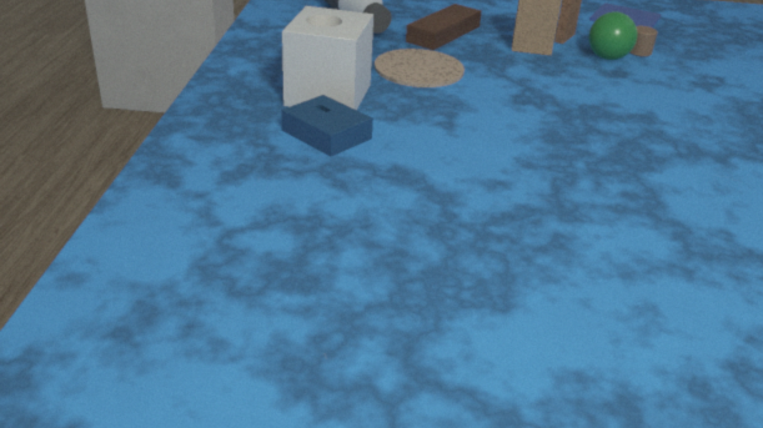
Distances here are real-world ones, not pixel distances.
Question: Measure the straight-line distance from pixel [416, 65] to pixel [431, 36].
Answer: 0.06 metres

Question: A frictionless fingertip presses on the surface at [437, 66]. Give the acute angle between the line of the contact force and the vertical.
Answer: 0 degrees

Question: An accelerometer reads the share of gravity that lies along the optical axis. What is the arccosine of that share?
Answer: 57 degrees

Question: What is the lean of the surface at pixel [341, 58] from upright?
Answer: 0 degrees

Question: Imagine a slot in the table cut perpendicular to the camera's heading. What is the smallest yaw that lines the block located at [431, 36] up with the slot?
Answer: 55 degrees

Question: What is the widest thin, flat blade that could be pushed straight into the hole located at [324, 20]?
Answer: 0.03 metres

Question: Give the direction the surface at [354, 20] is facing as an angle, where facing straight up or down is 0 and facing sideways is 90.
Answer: 0 degrees

